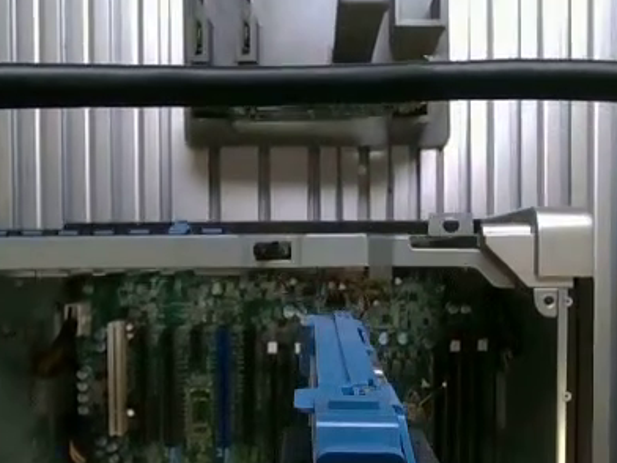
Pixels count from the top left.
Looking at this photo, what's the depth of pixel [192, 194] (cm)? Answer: It's roughly 49.6 cm from the lens.
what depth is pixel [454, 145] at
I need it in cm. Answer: It's about 49.7 cm away.
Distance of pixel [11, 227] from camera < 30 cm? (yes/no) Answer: no
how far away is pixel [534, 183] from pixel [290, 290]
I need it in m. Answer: Looks like 0.212 m.
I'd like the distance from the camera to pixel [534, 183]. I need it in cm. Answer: The depth is 49.6 cm.
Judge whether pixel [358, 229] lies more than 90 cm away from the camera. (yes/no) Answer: no
